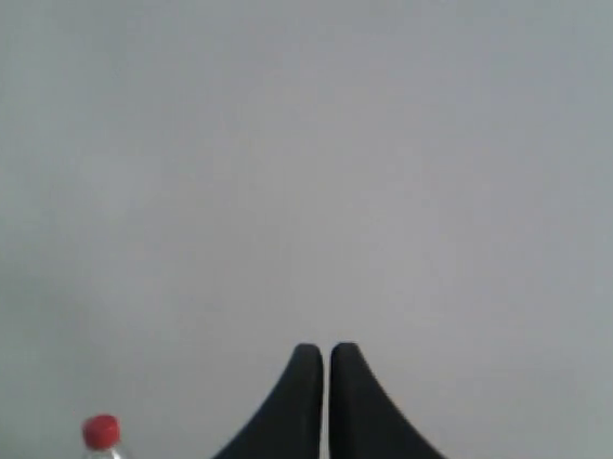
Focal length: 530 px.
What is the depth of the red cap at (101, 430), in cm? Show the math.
Actual size ~ 3.2 cm
Endpoints: (101, 415), (101, 449)
Size in pixels = 449 - 415 = 34 px
Distance from the camera = focal length * actual size / size in pixels = 530 * 3.2 / 34 = 49.9 cm
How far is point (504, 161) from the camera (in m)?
0.647
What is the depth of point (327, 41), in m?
0.595
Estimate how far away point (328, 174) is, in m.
0.640
